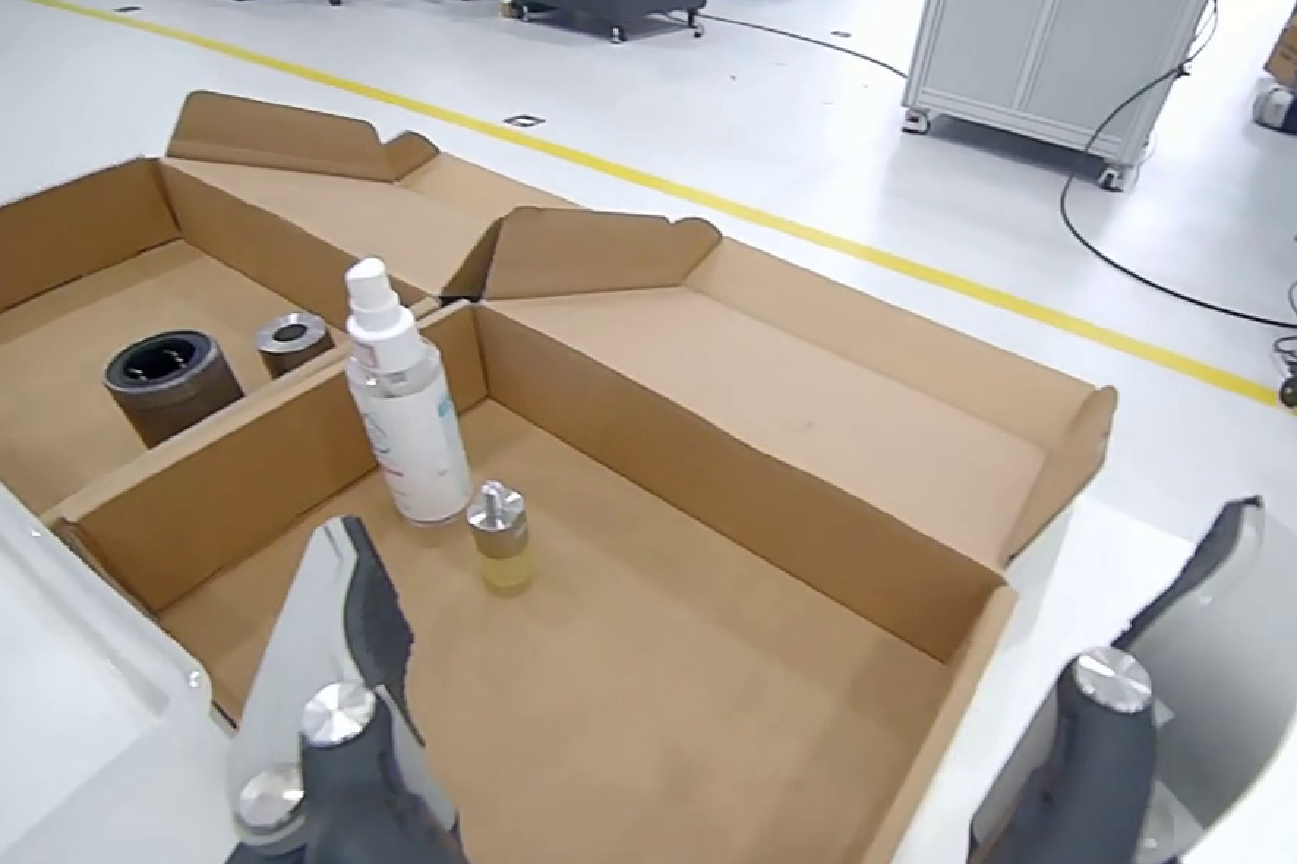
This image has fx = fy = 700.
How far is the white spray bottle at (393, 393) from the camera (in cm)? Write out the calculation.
Physical size ~ 4.1 cm
Edge pixels: (354, 406), (446, 378)
Size in the image = sqrt((446 - 354)**2 + (406 - 378)**2) = 96 px
Distance = focal length * physical size / size in the image = 700 * 4.1 / 96 = 29.9 cm
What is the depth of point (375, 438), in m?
0.326
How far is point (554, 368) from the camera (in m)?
0.393
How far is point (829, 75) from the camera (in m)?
3.430
